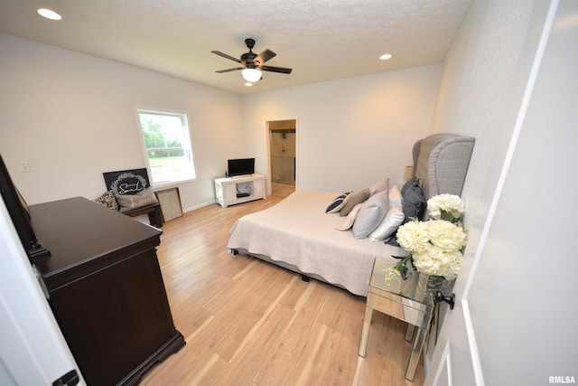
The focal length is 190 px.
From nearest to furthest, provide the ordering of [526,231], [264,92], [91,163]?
[526,231] < [91,163] < [264,92]

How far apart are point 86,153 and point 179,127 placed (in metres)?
1.52

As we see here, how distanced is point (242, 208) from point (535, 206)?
421cm

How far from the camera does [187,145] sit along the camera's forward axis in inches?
155

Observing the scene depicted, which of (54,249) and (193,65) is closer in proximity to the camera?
(54,249)

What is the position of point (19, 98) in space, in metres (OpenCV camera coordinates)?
(-3.13, -1.10, 2.16)

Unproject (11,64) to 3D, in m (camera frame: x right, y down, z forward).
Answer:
(-3.12, -1.44, 2.09)

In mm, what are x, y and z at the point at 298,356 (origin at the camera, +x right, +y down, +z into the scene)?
(67, 1160, 1319)

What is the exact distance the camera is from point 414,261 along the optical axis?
36.7 inches

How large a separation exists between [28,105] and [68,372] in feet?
11.0

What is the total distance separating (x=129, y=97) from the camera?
9.78ft

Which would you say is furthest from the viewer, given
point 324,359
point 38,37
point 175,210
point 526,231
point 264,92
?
point 264,92

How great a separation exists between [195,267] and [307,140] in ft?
10.7

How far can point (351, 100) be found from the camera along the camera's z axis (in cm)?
360

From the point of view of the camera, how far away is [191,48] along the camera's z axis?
7.77ft

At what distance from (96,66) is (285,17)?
9.21 ft

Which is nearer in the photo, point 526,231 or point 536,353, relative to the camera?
point 536,353

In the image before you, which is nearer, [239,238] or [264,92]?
[239,238]

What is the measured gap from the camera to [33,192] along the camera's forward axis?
92.0 inches

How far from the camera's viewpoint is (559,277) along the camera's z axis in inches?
12.3

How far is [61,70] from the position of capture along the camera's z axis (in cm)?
239

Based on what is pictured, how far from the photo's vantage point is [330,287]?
192 cm

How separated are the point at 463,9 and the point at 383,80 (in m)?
1.61
